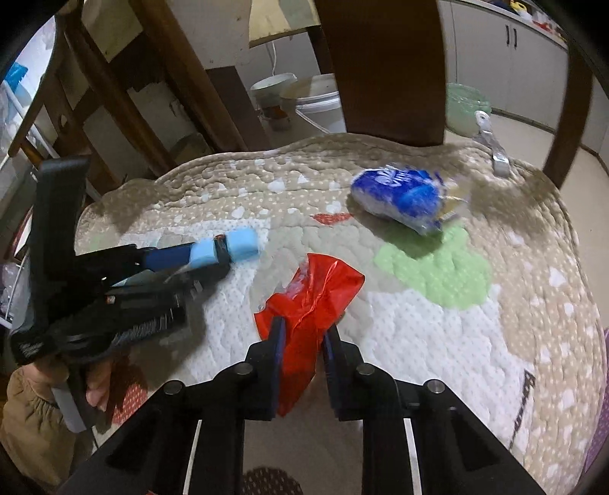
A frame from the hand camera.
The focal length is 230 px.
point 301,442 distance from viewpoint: 10.7 centimetres
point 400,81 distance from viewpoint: 12.6 centimetres
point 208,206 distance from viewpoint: 24.1 centimetres
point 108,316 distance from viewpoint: 8.8 centimetres
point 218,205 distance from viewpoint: 23.5 centimetres
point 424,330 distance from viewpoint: 12.1 centimetres
